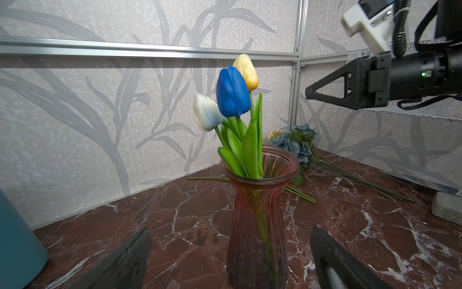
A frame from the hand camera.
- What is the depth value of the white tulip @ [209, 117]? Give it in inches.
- The white tulip @ [209, 117] lies at roughly 7.5 inches from the camera.
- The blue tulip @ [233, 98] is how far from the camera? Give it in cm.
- The blue tulip @ [233, 98] lies at roughly 13.8 centimeters from the camera.
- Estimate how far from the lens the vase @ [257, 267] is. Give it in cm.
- The vase @ [257, 267] has a depth from the camera of 22.7 centimeters.
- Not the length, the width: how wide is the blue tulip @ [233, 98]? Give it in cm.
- The real-world width of the blue tulip @ [233, 98] is close to 2.9 centimeters.
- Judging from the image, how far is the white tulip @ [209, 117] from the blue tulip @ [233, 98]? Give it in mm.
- The distance from the white tulip @ [209, 117] to the blue tulip @ [233, 98] is 59 millimeters.
